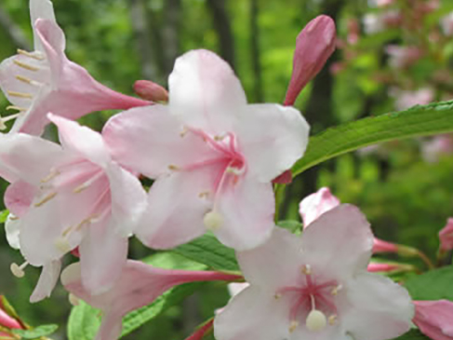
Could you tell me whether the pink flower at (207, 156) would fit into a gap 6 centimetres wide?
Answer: Yes.
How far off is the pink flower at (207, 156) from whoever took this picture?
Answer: ~18.0 centimetres.
